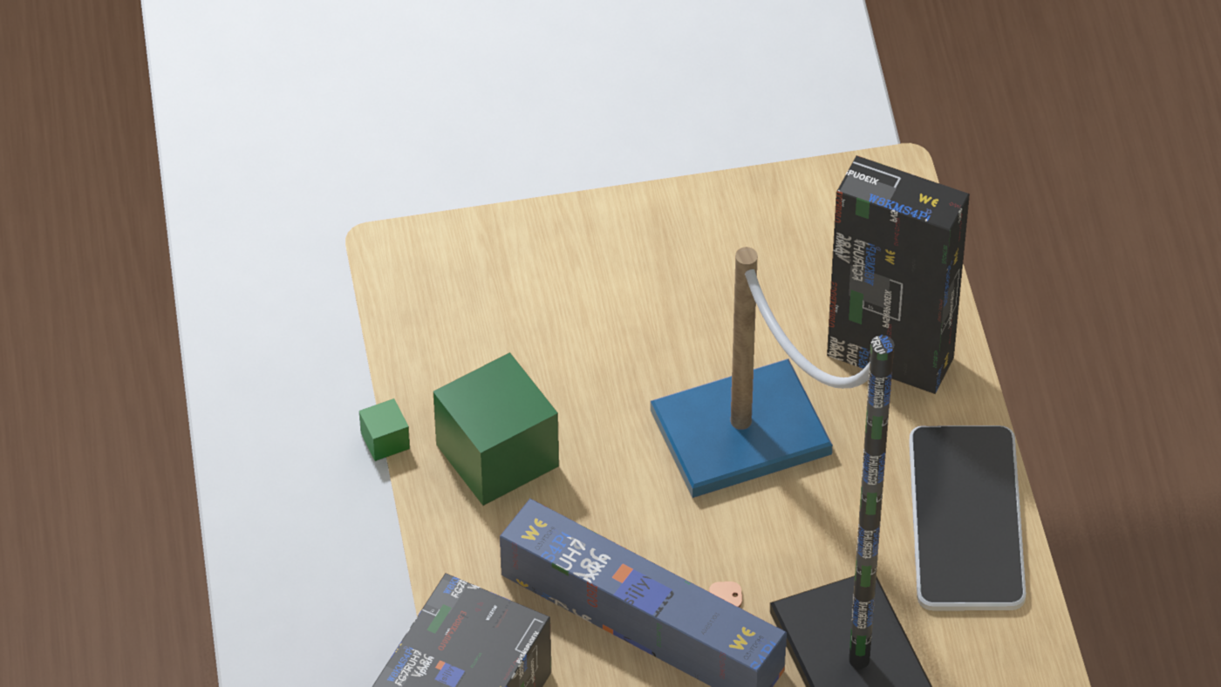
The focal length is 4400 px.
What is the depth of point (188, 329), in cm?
305.8
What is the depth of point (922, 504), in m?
2.95
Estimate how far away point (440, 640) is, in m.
2.82
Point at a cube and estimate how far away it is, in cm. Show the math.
Position in the image: (496, 428)
Edge pixels: (468, 373), (525, 483)
Size in pixels = sqrt((525 - 468)^2 + (483 - 373)^2) = 124 px
Actual size ≈ 8.4 cm
Distance = focal length * actual size / size in pixels = 4400 * 8.4 / 124 = 298.1 cm
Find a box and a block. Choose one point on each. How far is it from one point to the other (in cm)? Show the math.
Box: pixel (640, 601), depth ≈ 286.0 cm
Block: pixel (384, 429), depth ≈ 297.1 cm
Gap in the image plane ≈ 20.4 cm
Depth gap = 297.1 - 286.0 = 11.1 cm
Straight-line distance = sqrt(gap in the image plane^2 + depth gap^2) = sqrt(20.4^2 + 11.1^2) = 23.2 cm
